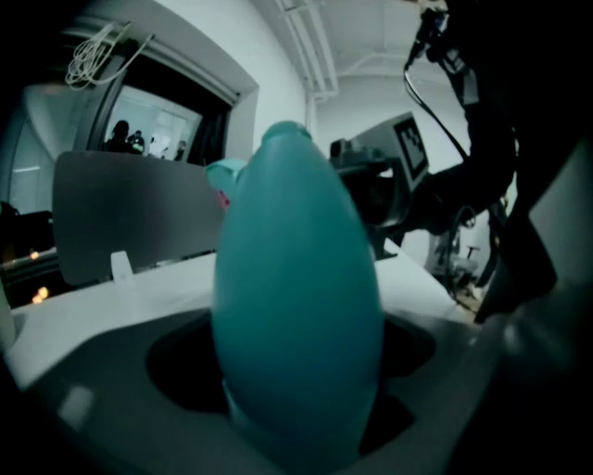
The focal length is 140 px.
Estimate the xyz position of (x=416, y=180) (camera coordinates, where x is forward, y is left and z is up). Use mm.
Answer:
(97, -106, 52)

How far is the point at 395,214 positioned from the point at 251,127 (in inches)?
37.74

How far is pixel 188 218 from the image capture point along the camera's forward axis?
29.9 cm

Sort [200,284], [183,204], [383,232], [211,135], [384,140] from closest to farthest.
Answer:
1. [384,140]
2. [383,232]
3. [200,284]
4. [183,204]
5. [211,135]

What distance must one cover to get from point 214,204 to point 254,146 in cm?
57.4

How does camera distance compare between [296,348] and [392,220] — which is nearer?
[296,348]

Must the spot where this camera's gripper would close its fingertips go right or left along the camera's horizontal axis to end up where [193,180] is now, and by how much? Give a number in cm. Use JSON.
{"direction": "left", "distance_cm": 27.6}

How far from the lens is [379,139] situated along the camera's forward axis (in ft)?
0.309

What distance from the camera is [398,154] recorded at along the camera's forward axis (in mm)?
85

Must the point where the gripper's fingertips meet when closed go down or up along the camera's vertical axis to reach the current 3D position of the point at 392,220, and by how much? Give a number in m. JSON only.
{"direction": "up", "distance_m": 0.069}

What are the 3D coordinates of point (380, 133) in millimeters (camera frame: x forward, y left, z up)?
(90, -69, 89)

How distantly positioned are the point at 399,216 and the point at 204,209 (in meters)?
0.421

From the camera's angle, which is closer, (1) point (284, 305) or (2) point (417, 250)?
(1) point (284, 305)

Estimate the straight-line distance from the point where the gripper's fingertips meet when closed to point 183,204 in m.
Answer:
0.363

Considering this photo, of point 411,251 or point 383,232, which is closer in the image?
point 383,232

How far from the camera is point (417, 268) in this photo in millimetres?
297

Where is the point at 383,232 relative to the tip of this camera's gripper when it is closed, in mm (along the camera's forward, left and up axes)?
(27, -84, 60)

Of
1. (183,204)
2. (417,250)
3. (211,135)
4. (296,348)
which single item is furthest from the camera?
(417,250)

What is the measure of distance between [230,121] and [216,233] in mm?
902

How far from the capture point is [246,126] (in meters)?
0.704

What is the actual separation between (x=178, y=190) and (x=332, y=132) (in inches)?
87.80

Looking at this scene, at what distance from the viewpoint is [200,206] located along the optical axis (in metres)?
0.325

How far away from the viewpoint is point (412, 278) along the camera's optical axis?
24.7 centimetres

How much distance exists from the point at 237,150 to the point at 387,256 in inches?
37.99

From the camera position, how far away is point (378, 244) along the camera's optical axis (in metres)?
0.142

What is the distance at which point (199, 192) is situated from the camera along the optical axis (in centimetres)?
31.6

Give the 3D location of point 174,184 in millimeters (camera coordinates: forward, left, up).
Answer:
(251, 289, 128)
